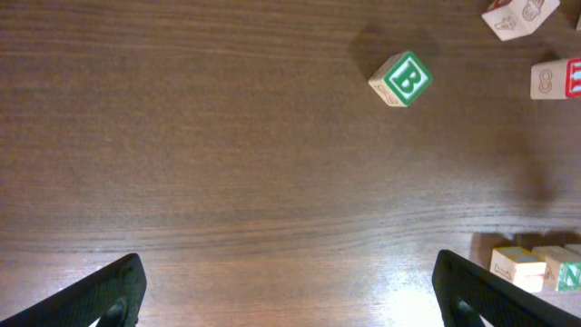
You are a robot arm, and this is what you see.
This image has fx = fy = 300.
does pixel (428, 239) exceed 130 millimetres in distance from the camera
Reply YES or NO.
YES
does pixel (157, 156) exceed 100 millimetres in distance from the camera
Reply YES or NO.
YES
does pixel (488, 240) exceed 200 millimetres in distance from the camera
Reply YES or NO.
YES
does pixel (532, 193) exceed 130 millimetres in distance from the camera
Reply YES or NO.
YES
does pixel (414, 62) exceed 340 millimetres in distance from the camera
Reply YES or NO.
NO
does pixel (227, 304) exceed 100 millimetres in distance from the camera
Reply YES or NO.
YES
